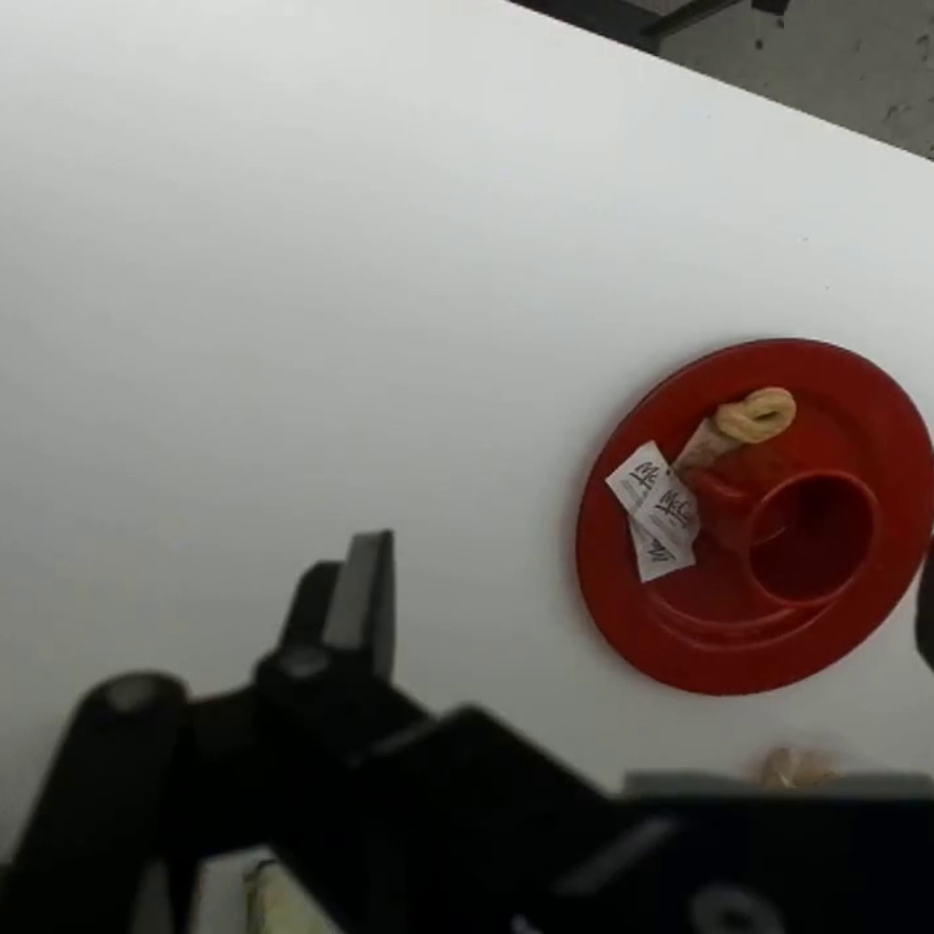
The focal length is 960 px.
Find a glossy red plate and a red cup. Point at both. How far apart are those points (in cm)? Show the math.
Glossy red plate: pixel (731, 664), depth ≈ 68.6 cm
Red cup: pixel (813, 539), depth ≈ 65.8 cm
Gap in the image plane ≈ 10.4 cm
Depth gap = 68.6 - 65.8 = 2.8 cm
Total distance = sqrt(gap in the image plane^2 + depth gap^2) = sqrt(10.4^2 + 2.8^2) = 10.8 cm
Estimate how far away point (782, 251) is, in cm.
60.5
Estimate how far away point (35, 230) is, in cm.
53.4
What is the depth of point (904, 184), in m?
0.605
